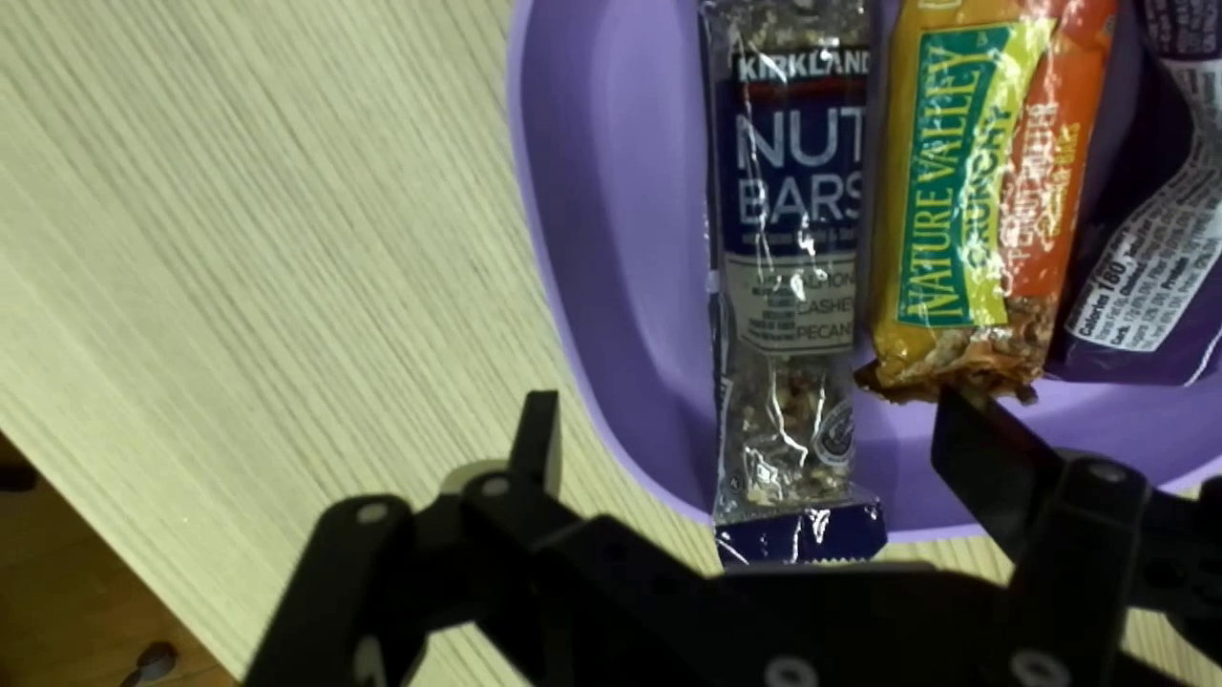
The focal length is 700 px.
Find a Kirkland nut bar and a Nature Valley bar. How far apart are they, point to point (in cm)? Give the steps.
Kirkland nut bar: at (788, 220), depth ≈ 15.9 cm
Nature Valley bar: at (965, 190), depth ≈ 15.2 cm
Gap across the image ≈ 3.8 cm
Depth gap = 15.9 − 15.2 = 0.7 cm
Total distance = √(gap across the image² + depth gap²) = √(3.8² + 0.7²) = 3.9 cm
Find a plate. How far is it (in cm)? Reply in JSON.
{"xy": [630, 248], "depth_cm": 19.5}
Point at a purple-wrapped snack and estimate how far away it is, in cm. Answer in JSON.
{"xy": [1146, 285], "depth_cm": 15.6}
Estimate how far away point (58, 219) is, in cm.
20.8
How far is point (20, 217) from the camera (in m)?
0.209
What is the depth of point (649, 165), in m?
0.185
